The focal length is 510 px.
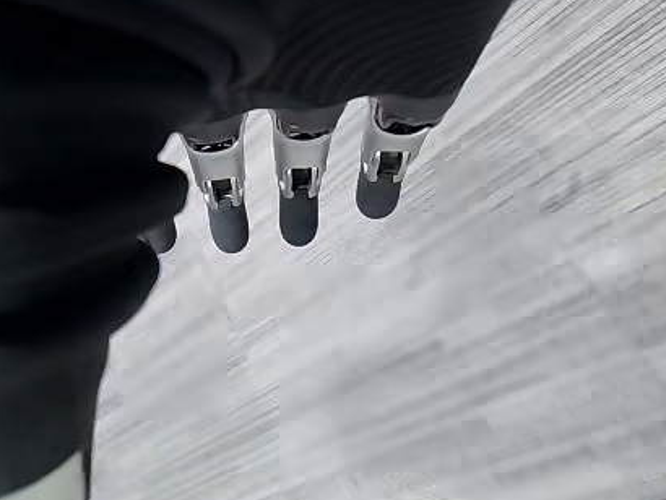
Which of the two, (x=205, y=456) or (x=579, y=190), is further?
(x=205, y=456)

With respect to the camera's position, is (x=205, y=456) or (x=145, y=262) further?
(x=205, y=456)

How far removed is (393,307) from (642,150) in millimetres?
296

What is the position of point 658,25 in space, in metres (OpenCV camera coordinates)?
(0.299, -0.210, 0.541)

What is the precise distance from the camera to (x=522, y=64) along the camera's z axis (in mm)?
587

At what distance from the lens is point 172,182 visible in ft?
0.23

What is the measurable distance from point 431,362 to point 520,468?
14.3 cm

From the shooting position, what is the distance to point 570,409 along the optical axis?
583 mm

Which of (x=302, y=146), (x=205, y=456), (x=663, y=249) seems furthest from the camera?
(x=205, y=456)

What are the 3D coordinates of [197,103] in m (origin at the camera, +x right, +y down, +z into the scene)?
(-0.019, -0.020, 0.070)

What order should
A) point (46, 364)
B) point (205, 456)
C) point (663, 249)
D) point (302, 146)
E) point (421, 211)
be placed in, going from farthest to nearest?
point (205, 456) > point (421, 211) > point (663, 249) > point (302, 146) > point (46, 364)

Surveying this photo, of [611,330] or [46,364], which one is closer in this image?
[46,364]

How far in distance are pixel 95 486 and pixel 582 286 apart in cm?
92.4

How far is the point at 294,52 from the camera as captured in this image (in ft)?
0.25

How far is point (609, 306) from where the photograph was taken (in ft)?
1.85

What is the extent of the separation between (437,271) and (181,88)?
0.59 metres

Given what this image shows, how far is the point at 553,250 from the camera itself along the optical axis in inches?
22.98

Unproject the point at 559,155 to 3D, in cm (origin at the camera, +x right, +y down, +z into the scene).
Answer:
(22.8, -9.7, 57.6)

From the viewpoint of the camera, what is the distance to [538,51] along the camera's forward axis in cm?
58.1

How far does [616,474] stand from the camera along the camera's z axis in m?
0.57

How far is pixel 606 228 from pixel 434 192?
0.565ft

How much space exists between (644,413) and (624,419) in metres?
0.02

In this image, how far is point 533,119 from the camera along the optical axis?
0.58 m
